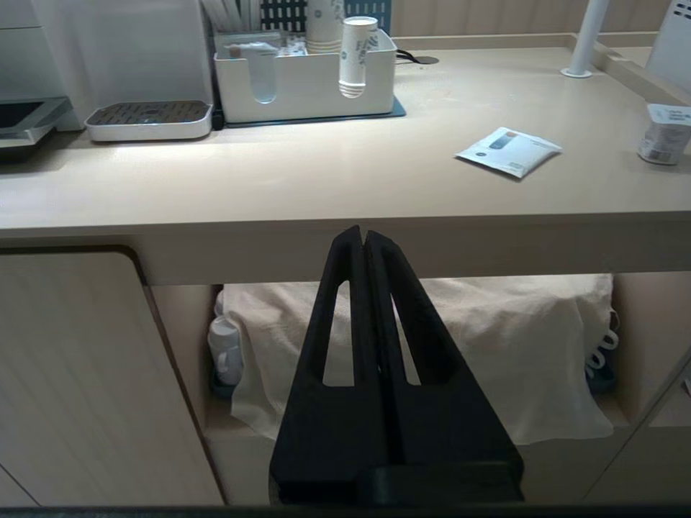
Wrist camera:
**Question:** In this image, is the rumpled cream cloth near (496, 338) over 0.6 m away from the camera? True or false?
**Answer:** True.

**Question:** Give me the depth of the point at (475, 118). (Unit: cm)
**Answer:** The depth is 78.1 cm.

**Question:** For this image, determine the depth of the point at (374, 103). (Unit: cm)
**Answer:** Maybe 77.1 cm.

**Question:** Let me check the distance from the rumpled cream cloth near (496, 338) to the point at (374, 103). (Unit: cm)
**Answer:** They're about 46.6 cm apart.

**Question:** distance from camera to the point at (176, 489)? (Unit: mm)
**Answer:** Close to 953 mm.

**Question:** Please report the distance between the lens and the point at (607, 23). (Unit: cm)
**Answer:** I'd estimate 110.0 cm.

